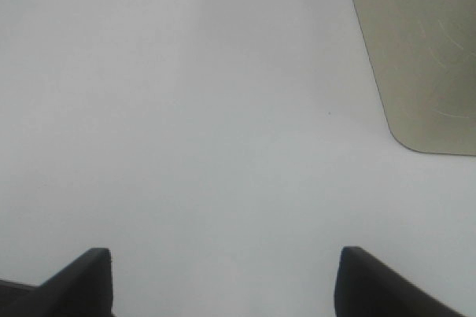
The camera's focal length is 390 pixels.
Q: Whether the beige box at pixel (425, 69) is to the gripper's right. Answer yes or no.
A: yes
Q: Please report the up or down distance, in the wrist camera image, between the gripper's pointing line and the beige box at pixel (425, 69). Roughly is fine. Use a full sentence.
A: In the wrist camera image, the vertical offset of the beige box at pixel (425, 69) from the gripper's pointing line is 3cm up.
